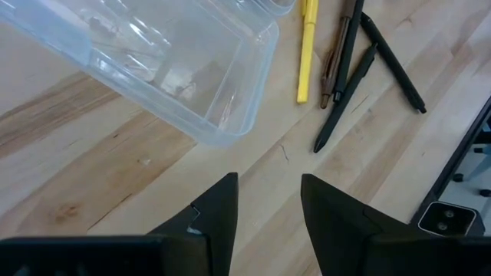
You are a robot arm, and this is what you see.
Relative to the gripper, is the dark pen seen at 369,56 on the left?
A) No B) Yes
A
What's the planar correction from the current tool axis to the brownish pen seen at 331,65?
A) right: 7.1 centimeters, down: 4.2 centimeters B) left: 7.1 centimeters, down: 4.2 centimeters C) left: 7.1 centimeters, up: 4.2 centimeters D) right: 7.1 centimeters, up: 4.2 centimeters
D
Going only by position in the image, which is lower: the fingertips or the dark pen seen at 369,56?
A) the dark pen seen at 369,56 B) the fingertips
B
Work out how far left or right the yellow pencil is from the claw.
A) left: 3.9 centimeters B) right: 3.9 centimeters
B
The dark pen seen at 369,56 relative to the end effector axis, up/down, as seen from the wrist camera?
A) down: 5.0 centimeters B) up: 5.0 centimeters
B
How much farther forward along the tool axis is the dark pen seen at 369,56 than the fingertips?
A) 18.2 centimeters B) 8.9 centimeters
A
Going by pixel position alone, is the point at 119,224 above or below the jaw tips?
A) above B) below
B
